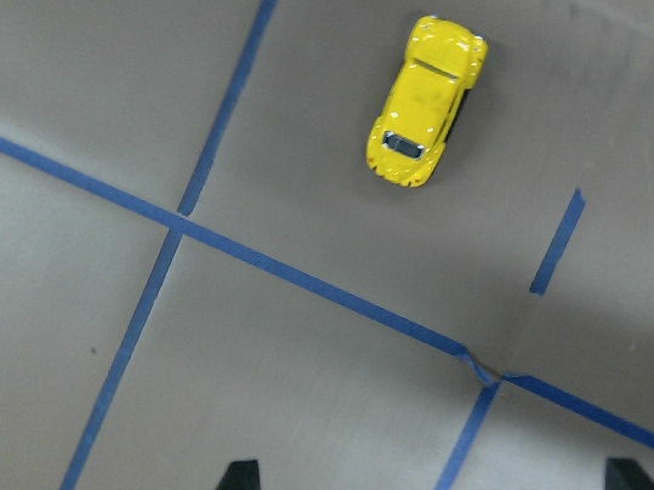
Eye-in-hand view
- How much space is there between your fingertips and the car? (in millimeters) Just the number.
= 263
